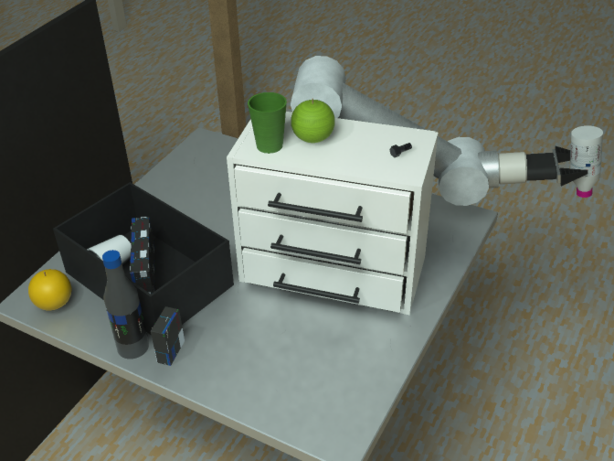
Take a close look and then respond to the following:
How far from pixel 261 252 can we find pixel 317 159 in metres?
0.24

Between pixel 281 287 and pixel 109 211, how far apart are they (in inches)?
16.70

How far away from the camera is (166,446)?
228.7 cm

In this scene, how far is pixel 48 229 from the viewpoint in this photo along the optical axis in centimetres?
205.4

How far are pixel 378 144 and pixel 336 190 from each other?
0.13 meters

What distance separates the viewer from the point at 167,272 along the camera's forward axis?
5.297ft

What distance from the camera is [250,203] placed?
143.3 centimetres

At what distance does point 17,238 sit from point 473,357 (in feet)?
4.74

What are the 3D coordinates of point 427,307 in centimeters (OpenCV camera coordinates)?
(23.3, 15.0, 153.0)

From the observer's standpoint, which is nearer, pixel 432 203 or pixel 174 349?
pixel 174 349

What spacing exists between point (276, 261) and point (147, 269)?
9.72 inches

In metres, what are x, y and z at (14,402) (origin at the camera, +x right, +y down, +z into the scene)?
(-0.810, 0.477, 2.133)

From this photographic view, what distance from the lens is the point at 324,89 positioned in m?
1.47

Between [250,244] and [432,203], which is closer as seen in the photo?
[250,244]

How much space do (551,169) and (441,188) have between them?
0.21 meters

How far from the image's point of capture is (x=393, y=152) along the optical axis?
1378 millimetres

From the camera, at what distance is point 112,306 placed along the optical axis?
1353 mm

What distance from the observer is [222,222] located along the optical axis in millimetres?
1739

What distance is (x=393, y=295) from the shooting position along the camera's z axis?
58.23 inches

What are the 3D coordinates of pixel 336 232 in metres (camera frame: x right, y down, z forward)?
(0.054, 0.004, 1.419)
